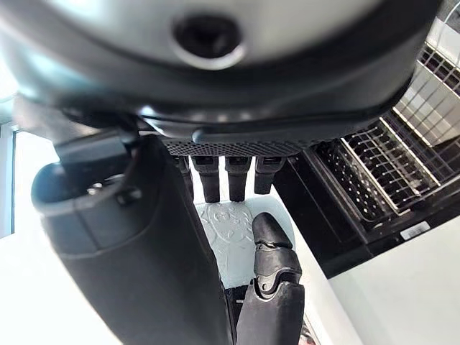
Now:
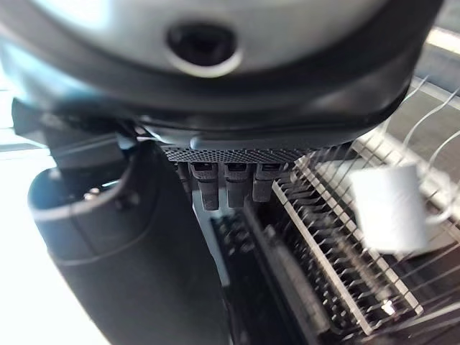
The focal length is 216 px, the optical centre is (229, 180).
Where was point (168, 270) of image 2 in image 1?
on the gripper
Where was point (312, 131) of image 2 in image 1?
on the gripper
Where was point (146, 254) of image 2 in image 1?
on the gripper
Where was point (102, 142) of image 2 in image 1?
moved
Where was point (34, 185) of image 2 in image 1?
on the gripper
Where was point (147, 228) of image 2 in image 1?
on the gripper
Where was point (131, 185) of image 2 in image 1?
on the gripper
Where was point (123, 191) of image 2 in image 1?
on the gripper
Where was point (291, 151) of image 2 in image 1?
on the gripper
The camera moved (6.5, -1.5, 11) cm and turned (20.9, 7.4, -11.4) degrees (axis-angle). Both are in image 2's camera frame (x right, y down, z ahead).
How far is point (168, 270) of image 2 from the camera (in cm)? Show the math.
Match in image 1: it moves with the camera, so can't triangulate
Depth ≈ 6.4 cm
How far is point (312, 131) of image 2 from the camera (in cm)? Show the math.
Match in image 1: it moves with the camera, so can't triangulate
Depth ≈ 6.3 cm
